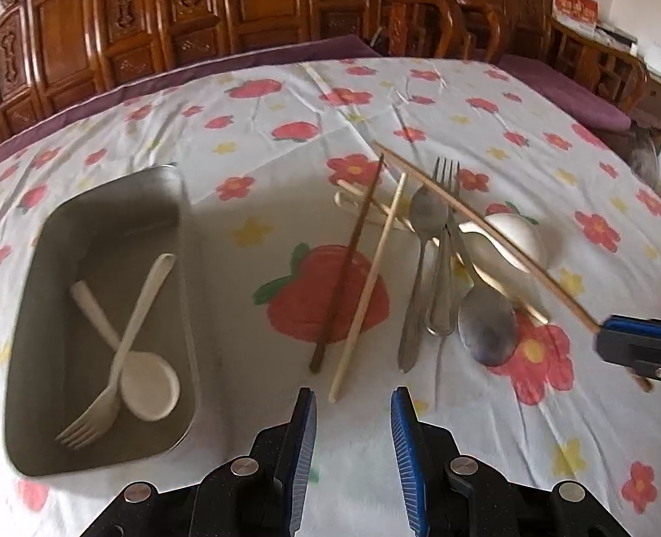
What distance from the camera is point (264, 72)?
20.34 inches

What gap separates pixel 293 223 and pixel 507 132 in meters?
0.309

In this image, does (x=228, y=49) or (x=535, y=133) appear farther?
(x=228, y=49)

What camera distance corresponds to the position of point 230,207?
287 mm

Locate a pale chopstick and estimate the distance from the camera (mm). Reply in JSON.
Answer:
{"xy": [370, 286], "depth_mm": 232}

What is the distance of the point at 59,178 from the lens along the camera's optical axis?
35.4cm

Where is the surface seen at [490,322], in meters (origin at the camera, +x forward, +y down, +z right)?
(0.197, 0.031, 0.095)

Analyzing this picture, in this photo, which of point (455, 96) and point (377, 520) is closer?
point (377, 520)

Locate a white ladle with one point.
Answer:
[522,239]

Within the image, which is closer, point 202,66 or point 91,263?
point 91,263

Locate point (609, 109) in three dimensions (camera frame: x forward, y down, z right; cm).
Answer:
(81.5, -55.4, 87.6)

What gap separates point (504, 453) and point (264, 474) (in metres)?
0.146

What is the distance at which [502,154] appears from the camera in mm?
352

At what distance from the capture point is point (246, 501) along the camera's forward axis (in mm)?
65

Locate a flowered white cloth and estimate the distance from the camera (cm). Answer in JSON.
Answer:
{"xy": [560, 467], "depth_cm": 14.7}

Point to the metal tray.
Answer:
(35, 379)

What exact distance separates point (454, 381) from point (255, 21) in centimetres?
120.5

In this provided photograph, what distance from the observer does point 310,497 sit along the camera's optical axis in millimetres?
148

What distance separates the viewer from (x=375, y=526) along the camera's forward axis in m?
0.137

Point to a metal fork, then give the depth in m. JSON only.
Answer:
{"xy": [446, 239], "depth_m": 0.247}

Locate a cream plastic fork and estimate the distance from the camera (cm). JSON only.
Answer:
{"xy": [122, 356], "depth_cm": 18.5}

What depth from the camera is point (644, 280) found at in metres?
0.237

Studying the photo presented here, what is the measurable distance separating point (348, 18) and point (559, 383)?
1244 millimetres
